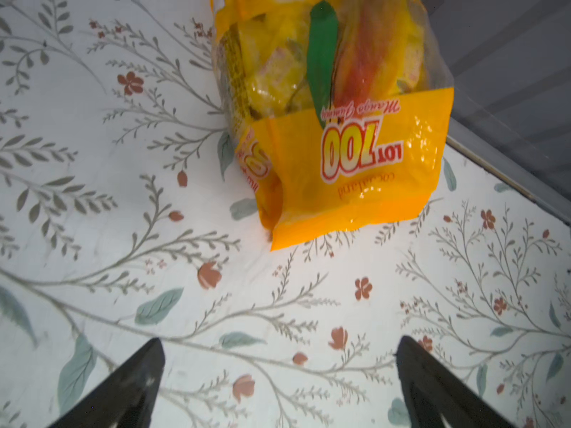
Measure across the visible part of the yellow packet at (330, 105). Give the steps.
Real size ~ 14.1 cm
Endpoints: (231, 128), (451, 78)
Size in the image = sqrt((451 - 231)**2 + (128 - 78)**2) = 226 px
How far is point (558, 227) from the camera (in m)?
0.252
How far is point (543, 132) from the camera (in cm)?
22.9
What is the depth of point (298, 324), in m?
0.174
